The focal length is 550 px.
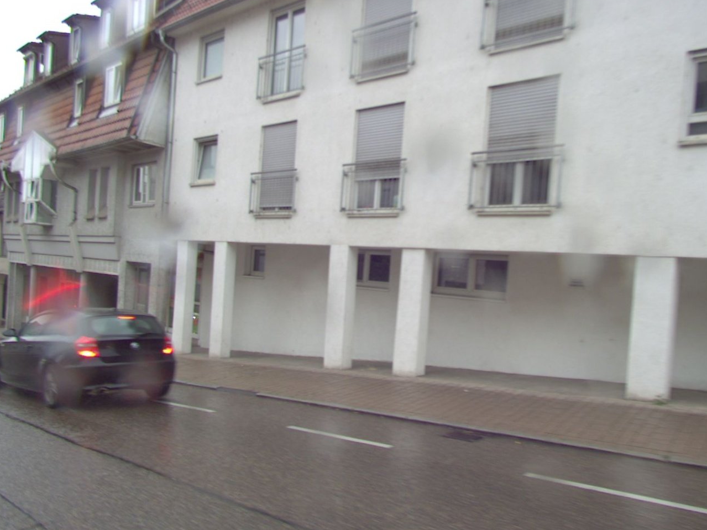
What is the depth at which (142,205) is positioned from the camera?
58.4 ft

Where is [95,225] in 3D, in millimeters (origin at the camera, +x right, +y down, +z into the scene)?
(-8813, -1303, 19423)

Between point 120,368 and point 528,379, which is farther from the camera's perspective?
point 528,379

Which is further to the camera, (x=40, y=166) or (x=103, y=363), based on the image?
(x=40, y=166)

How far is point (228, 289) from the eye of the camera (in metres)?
14.7

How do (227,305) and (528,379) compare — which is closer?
(528,379)

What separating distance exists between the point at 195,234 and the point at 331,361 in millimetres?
6101

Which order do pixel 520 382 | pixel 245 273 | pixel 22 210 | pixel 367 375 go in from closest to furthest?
pixel 520 382 → pixel 367 375 → pixel 245 273 → pixel 22 210

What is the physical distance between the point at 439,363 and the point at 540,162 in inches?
191

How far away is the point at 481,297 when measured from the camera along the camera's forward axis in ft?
37.7

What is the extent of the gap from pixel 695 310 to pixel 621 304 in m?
1.16

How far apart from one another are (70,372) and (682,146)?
8.63m

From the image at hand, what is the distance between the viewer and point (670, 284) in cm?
754

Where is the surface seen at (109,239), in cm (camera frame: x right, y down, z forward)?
(-810, -83, 1876)

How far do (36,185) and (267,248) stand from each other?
11693 millimetres

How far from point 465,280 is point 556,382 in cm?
282

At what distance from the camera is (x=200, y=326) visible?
17530mm

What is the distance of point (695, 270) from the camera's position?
337 inches

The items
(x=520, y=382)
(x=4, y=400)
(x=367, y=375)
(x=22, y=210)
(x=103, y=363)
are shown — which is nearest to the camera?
(x=103, y=363)

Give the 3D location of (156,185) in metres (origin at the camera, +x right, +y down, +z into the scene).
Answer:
(-6.91, -2.71, 19.92)

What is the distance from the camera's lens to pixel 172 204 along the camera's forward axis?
53.9 ft

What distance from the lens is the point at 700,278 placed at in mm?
8616

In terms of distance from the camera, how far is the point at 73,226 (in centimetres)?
2050
